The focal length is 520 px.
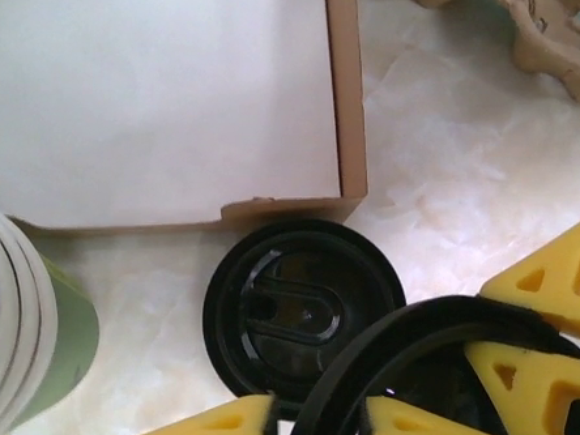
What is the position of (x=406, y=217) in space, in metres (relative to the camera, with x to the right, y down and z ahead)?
(0.064, 0.000, 0.280)

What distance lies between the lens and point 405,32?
308 mm

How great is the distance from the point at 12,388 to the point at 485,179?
0.819ft

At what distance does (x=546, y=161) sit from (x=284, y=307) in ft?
0.59

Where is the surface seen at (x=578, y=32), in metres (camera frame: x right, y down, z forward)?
(0.182, -0.117, 0.317)

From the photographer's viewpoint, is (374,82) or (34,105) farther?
(374,82)

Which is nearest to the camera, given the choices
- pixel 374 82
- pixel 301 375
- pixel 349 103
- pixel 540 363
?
pixel 540 363

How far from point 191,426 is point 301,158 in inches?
7.99

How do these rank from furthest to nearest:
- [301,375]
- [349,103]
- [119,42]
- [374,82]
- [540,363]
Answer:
[374,82] → [119,42] → [349,103] → [301,375] → [540,363]

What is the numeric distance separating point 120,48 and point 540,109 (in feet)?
0.79

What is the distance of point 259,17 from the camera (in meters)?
0.29

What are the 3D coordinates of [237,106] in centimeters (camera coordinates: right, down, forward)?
(-2.7, -5.8, 27.3)

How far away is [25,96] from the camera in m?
0.26

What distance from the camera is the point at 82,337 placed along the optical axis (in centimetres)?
20.7

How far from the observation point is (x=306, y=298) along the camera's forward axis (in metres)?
0.23

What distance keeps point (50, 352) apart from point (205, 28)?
191 millimetres

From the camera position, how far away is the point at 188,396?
0.812ft

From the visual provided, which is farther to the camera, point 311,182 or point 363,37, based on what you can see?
point 363,37

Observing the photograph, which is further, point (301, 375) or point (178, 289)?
point (178, 289)

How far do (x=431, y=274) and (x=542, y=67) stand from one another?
0.14m

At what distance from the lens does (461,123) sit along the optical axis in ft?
0.97

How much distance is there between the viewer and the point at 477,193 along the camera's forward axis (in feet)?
0.94

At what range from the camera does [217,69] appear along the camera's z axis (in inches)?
10.86
